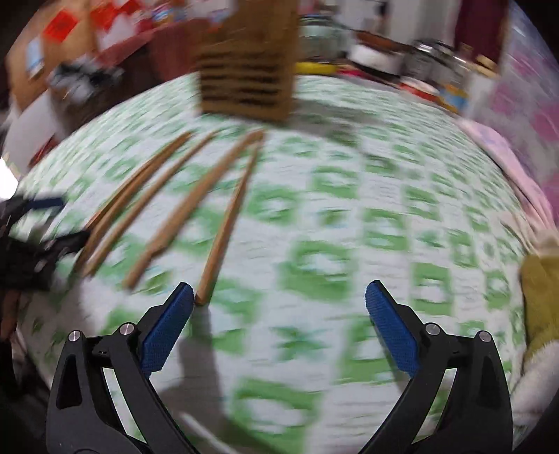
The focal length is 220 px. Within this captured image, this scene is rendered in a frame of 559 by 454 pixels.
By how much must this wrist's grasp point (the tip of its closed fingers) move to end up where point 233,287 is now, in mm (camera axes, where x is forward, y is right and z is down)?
(-3, -29, 3)

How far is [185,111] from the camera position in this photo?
30.1cm

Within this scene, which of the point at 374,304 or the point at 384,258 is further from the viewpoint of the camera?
the point at 384,258

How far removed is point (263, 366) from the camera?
96mm

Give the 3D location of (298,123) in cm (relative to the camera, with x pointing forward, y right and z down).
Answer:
(27.9, 2.6, -14.1)

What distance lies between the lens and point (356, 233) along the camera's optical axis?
0.159 m

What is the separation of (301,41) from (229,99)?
0.130m

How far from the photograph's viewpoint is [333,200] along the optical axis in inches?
7.08

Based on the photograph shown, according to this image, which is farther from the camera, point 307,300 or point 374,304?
point 307,300

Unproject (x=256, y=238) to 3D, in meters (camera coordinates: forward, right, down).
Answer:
(0.151, -0.017, 0.011)

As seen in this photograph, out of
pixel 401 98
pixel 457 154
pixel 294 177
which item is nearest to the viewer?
pixel 294 177

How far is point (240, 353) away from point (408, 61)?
3.458ft

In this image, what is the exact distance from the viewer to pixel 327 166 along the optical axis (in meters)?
0.212

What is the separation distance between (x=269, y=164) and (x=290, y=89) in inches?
4.80

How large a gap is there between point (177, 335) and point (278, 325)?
0.056 m

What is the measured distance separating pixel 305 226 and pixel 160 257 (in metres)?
0.110

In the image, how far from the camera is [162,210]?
163 mm

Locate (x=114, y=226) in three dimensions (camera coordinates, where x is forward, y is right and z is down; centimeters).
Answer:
(14.7, -14.4, 0.3)

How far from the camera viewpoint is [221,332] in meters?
0.106

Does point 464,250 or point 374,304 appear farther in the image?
point 464,250

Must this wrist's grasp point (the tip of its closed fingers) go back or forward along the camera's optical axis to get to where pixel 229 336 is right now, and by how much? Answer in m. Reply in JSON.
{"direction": "back", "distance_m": 0.024}

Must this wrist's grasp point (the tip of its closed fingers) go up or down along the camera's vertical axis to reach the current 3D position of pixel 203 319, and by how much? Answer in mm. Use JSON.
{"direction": "down", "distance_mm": 19}

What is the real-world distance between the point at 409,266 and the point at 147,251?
7.69 inches

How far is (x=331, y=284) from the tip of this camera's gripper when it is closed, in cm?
3.1

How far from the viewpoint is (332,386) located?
8.9cm

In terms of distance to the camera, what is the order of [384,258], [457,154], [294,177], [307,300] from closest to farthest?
[307,300] < [384,258] < [294,177] < [457,154]

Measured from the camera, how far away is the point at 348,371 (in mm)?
94
